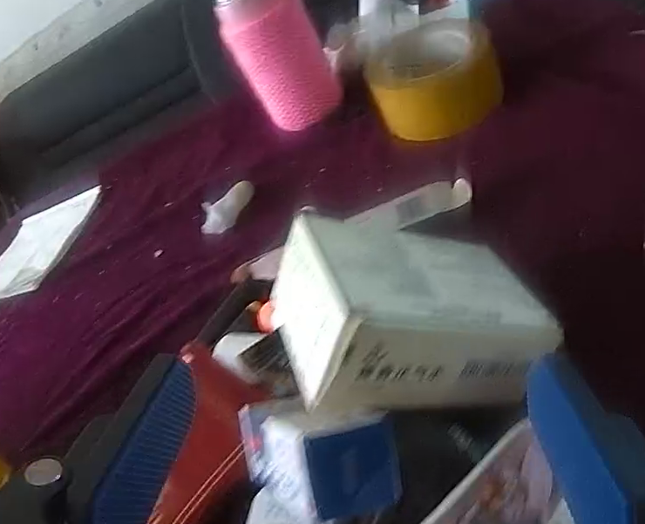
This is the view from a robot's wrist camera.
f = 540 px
**In terms of depth, which comes first from the camera: point (64, 521) or point (170, 57)? Answer in a sentence.**
Point (64, 521) is in front.

**Camera distance of point (550, 490)? (in meters) Answer in a sentence.**
The camera is 0.15 metres from point (550, 490).

**Range to point (433, 393)? (in meters) Tell me briefly.**
0.19 metres, roughly.

**For the log: distance between point (64, 521) and point (433, 393)? (in meters) Tell me briefly.**
Straight line: 0.15 metres.

